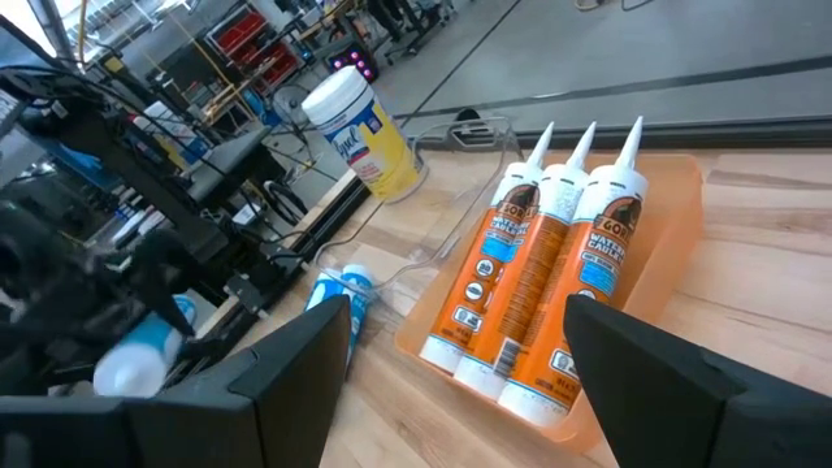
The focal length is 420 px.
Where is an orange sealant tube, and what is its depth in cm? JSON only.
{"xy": [458, 324], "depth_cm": 37.1}
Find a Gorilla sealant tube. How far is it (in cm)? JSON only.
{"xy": [541, 390], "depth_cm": 29.4}
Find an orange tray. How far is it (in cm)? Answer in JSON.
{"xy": [668, 232], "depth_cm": 30.7}
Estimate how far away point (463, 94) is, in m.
3.192
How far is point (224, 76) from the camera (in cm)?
455.4
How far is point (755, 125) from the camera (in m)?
0.381
